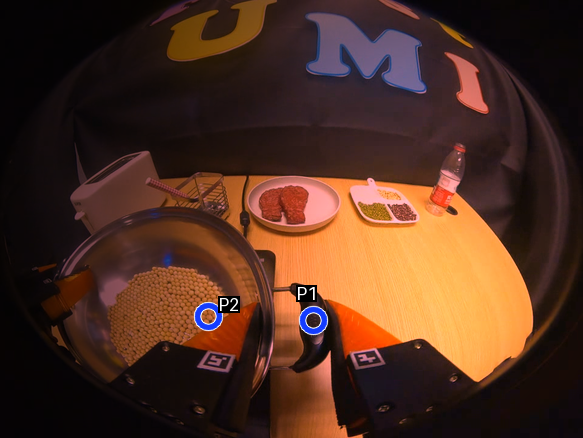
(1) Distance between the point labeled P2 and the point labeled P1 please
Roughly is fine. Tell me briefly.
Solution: Just about 0.12 metres.
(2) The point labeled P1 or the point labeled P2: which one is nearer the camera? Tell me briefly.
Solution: Looks like the point labeled P1.
